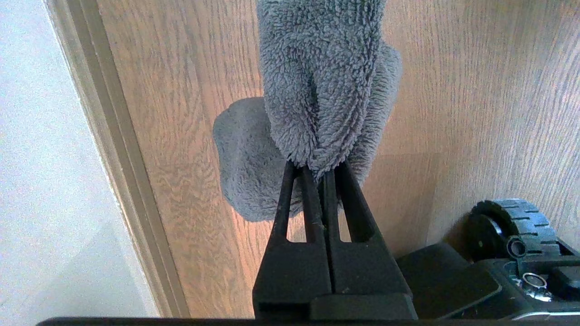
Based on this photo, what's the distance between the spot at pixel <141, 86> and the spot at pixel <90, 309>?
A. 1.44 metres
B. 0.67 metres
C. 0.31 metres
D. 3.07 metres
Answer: C. 0.31 metres
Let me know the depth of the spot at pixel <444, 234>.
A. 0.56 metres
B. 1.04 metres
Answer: A. 0.56 metres
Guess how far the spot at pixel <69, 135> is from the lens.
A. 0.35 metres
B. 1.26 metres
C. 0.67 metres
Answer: A. 0.35 metres
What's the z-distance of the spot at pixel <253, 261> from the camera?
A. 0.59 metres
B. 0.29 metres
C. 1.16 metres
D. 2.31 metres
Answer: A. 0.59 metres
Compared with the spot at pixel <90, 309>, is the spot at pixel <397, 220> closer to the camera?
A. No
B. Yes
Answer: A. No
